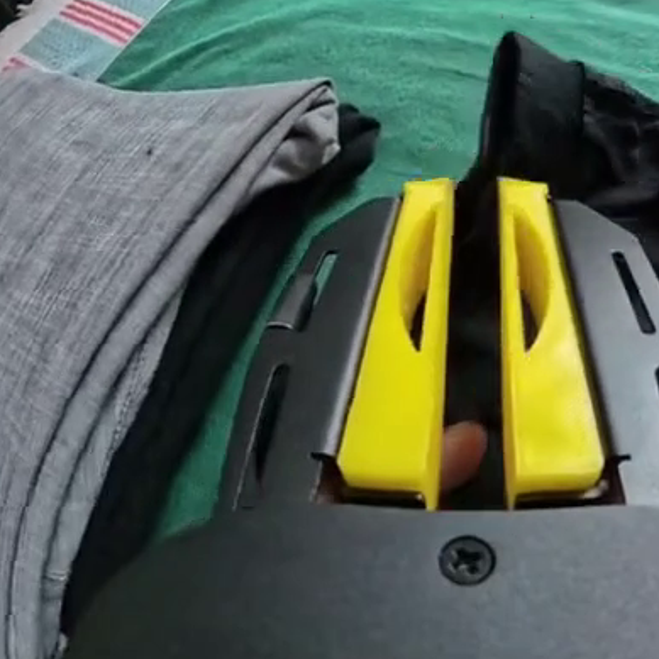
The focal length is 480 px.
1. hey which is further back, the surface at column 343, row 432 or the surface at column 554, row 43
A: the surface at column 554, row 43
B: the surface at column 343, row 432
A
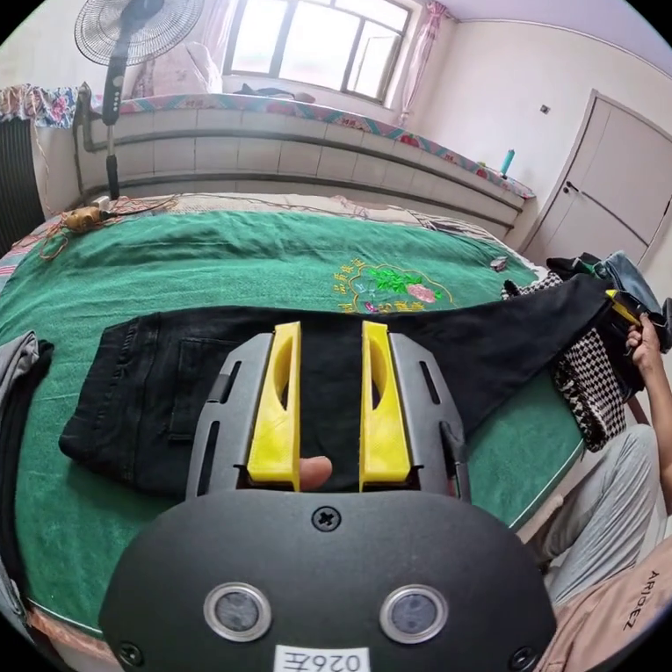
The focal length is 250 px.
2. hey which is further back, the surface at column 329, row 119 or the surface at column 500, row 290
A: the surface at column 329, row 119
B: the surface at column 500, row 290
A
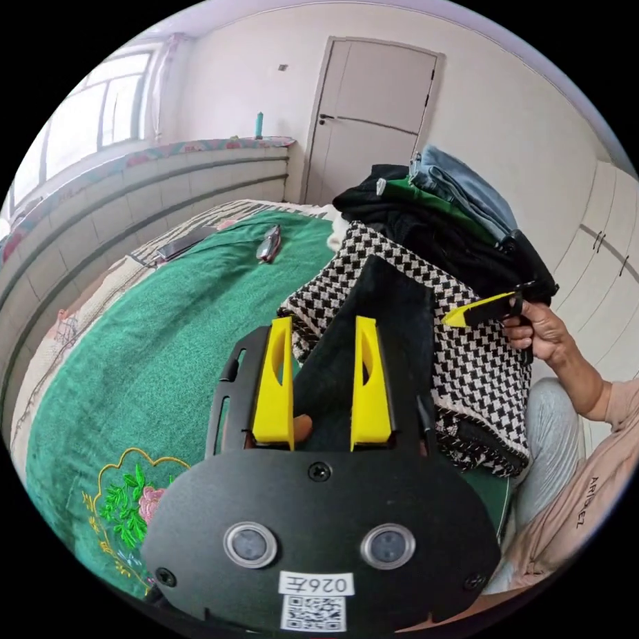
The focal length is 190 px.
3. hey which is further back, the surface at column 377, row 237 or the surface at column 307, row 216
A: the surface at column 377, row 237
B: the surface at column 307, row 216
B
